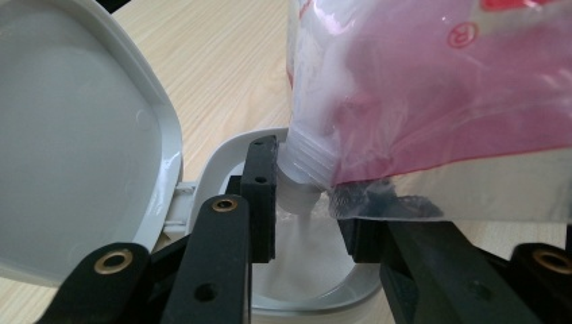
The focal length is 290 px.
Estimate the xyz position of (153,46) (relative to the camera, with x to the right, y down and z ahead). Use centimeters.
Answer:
(-17.7, -15.4, 38.8)

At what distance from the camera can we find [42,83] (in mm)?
79

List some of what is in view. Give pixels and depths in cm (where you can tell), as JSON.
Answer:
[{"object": "lid", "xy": [74, 135], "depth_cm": 9.0}, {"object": "bag", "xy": [431, 95]}]

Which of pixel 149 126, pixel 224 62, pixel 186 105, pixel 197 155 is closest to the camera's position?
pixel 149 126

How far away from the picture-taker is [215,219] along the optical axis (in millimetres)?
71

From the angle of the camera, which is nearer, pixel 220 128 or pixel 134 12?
pixel 220 128

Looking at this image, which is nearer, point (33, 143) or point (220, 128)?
point (33, 143)

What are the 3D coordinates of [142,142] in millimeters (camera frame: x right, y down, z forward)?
(-57, -8, 115)

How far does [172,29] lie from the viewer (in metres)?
0.408

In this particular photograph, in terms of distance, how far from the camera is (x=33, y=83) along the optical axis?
0.076 metres

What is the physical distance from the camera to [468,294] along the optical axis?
0.166 feet

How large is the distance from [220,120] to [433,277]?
25.8 cm

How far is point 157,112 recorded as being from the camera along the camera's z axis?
12.0 cm

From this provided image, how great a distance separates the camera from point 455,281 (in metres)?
0.054

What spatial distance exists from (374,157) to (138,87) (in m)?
0.091

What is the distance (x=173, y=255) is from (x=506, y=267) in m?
0.077

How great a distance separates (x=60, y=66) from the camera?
0.083 m

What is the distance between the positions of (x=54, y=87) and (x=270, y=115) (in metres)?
0.207
